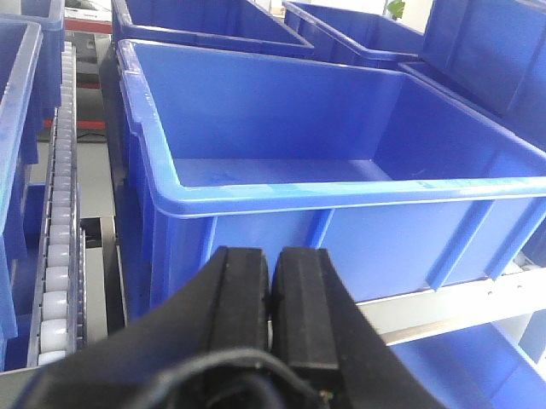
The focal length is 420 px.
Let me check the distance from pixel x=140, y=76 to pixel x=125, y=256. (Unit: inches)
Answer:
7.2
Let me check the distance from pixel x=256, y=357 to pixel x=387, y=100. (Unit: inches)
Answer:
27.4
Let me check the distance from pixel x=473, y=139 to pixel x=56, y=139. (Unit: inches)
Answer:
23.7
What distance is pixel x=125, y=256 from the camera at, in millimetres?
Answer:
430
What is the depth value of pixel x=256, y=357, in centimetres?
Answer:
7.1
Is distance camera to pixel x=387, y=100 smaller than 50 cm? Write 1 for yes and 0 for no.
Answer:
0
